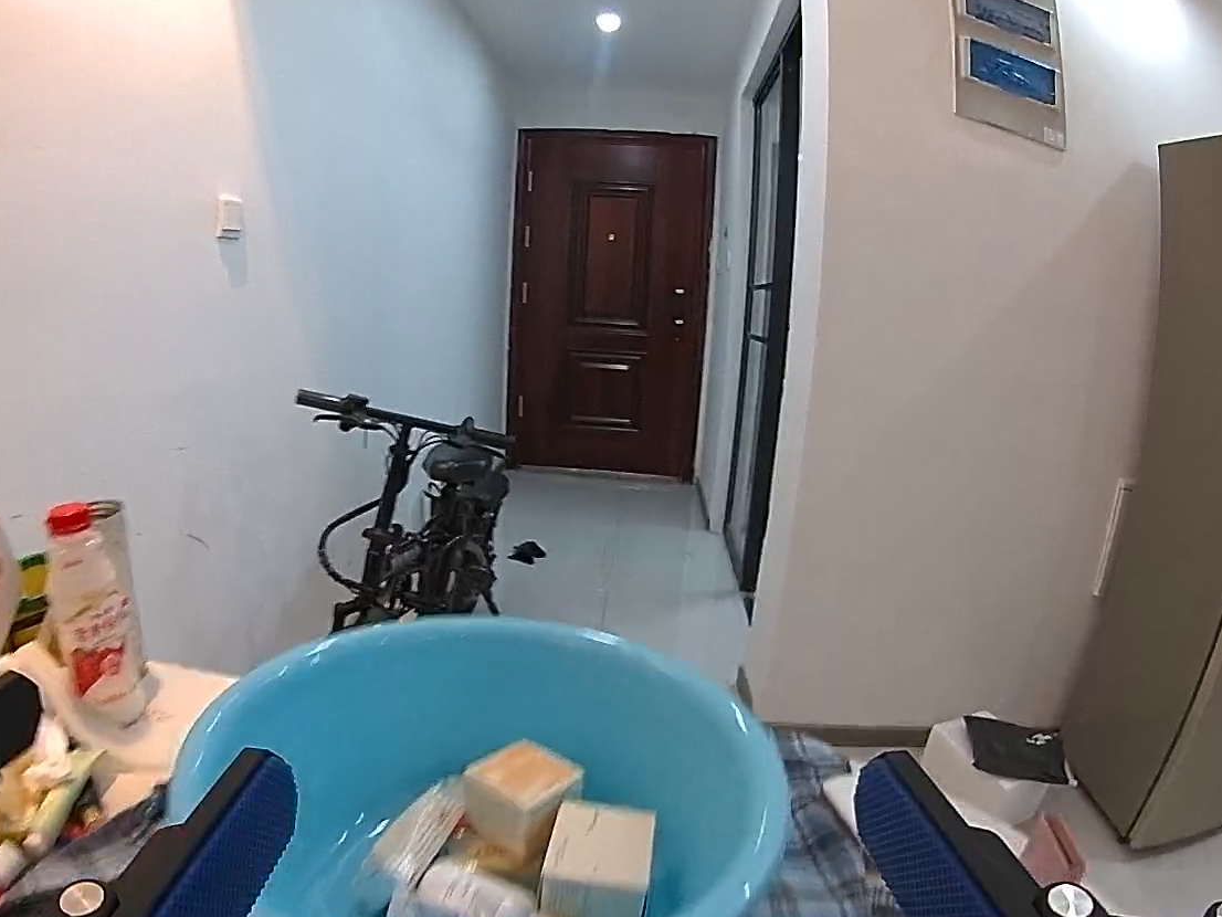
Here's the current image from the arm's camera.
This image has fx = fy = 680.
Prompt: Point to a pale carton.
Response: (599,860)

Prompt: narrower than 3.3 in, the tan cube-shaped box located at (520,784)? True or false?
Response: True

